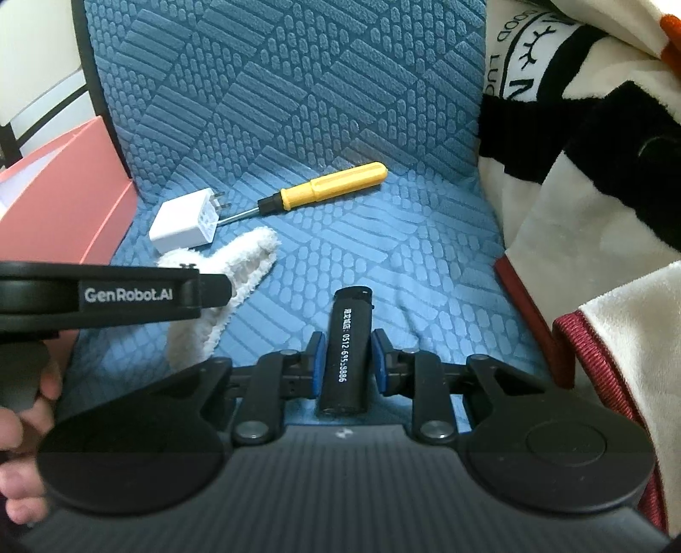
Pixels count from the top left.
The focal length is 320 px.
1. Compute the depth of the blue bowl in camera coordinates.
Not in frame.
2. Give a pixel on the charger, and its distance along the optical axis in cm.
(187,223), 22.6 centimeters
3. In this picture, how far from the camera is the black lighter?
13.3 centimeters.
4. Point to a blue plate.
No blue plate visible.
